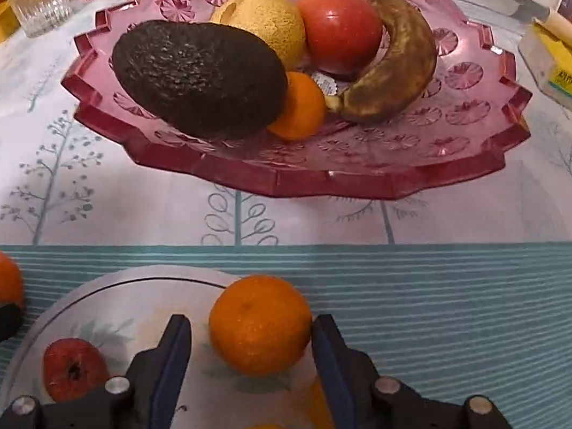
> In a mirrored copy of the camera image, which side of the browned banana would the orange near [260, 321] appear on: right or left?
right
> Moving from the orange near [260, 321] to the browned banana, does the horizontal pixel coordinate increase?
yes
